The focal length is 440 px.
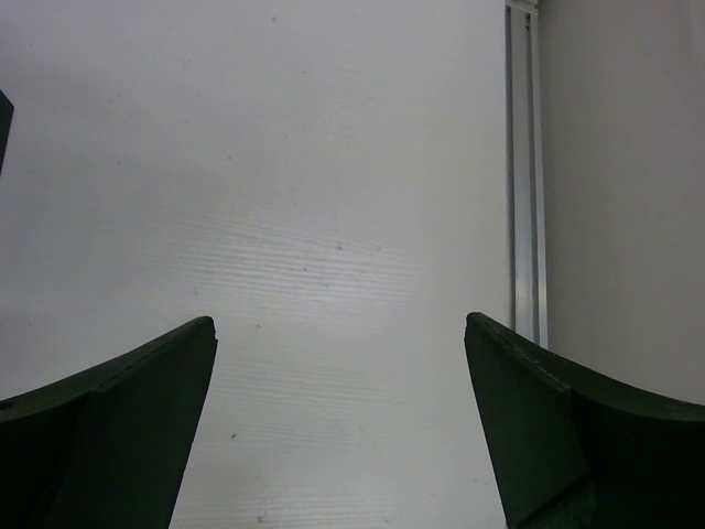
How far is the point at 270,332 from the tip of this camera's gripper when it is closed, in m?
0.224

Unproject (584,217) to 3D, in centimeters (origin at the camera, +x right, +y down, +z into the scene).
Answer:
(25.0, -5.5, 47.2)

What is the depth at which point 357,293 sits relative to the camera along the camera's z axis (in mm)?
391

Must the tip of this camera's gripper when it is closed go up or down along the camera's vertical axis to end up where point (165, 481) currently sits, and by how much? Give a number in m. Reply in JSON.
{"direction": "down", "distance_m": 0.035}

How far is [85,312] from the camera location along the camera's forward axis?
1.055ft

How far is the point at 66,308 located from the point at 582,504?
0.351 m

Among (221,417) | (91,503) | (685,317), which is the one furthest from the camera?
(685,317)

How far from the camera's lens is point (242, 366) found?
1.143ft

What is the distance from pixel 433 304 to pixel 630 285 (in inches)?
7.42

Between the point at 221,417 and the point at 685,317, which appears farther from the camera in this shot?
the point at 685,317

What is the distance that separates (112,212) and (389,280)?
23.8 centimetres

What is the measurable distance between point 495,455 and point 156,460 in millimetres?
88

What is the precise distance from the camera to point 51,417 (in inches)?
2.74

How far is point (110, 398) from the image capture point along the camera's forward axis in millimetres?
85

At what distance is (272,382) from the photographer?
353mm

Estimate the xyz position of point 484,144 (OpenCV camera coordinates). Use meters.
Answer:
(0.140, -0.133, 0.470)

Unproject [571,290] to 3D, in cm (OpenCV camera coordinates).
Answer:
(23.6, 2.5, 47.1)

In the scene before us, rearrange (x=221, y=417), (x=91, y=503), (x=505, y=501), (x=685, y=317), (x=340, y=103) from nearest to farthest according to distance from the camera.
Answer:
(x=91, y=503)
(x=505, y=501)
(x=221, y=417)
(x=685, y=317)
(x=340, y=103)

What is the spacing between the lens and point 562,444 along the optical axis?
0.080 metres

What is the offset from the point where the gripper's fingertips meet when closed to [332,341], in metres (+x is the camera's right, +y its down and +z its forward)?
(-0.014, 0.044, 0.226)

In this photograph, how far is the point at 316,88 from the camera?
420 mm

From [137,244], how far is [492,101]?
395 millimetres

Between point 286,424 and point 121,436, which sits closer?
point 121,436

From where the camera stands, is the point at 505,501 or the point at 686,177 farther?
the point at 686,177

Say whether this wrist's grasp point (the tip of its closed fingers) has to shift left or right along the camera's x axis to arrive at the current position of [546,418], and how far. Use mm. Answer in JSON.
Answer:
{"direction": "right", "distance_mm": 43}

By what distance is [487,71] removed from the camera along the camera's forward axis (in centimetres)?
49.3

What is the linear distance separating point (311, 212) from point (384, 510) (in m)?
0.263
